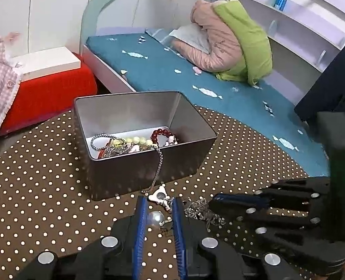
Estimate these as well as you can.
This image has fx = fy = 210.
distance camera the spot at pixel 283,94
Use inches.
Maybe 59.8 inches.
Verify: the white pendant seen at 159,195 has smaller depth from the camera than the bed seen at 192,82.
Yes
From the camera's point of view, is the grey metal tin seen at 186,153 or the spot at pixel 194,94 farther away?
I'd go with the spot at pixel 194,94.
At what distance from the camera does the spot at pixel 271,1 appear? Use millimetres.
Around 1219 millimetres.
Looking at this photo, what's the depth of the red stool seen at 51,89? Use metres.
About 0.989 metres.
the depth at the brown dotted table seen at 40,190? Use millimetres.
About 187 millimetres from the camera.
